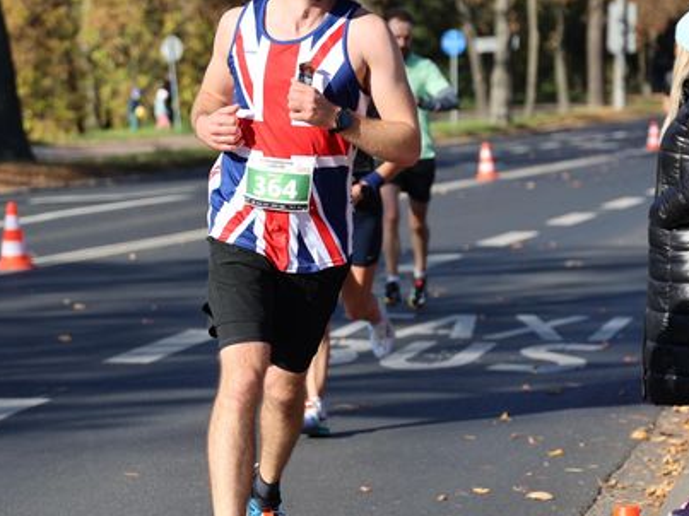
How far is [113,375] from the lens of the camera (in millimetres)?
10360

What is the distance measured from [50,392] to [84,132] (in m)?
49.5

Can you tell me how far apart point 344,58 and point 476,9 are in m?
74.2

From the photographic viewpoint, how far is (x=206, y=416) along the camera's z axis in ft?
29.7

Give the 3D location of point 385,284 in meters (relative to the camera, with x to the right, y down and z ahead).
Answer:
(0.29, 0.19, 13.90)

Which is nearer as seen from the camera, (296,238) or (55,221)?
(296,238)

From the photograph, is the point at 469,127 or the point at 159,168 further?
the point at 469,127

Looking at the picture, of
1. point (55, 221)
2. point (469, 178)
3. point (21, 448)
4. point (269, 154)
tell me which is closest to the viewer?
point (269, 154)

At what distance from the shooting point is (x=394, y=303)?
13550 mm

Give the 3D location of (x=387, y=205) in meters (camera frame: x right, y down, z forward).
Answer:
(0.28, -0.35, 12.87)

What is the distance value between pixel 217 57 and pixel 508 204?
721 inches

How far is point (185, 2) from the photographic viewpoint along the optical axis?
56.3m

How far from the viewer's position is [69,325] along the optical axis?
12499 millimetres

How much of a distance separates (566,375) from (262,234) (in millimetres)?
5125

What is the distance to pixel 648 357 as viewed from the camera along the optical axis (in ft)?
21.2

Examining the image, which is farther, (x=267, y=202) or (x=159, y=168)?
(x=159, y=168)

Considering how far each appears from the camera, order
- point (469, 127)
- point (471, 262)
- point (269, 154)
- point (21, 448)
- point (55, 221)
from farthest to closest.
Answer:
1. point (469, 127)
2. point (55, 221)
3. point (471, 262)
4. point (21, 448)
5. point (269, 154)

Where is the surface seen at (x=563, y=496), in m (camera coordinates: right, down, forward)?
(0.83, 0.90, 7.34)

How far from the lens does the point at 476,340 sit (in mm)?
11711

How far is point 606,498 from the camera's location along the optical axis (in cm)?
730

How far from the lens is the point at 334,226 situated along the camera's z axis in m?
5.64

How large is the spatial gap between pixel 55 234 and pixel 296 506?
1351 centimetres

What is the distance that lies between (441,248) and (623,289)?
3662 millimetres
